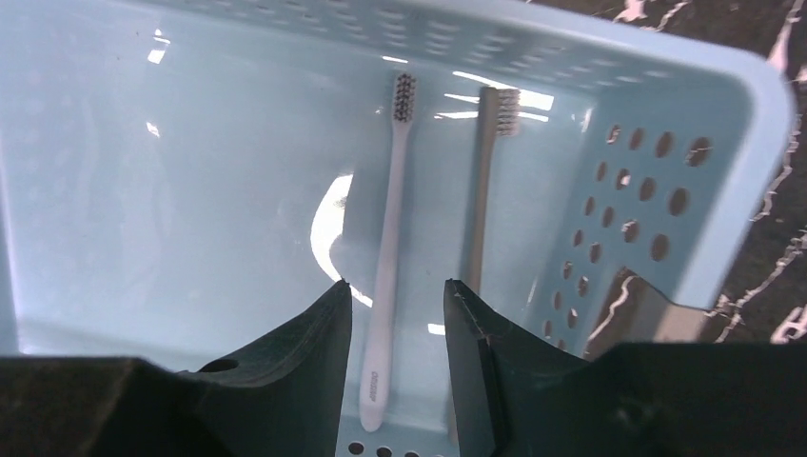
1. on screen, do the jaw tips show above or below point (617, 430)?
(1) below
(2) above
2
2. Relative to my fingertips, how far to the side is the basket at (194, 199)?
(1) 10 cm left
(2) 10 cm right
1
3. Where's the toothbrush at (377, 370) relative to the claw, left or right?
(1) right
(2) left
2
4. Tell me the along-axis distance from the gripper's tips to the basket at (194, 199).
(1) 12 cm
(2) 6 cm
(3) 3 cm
2
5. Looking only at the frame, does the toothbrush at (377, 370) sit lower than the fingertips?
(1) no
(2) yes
2
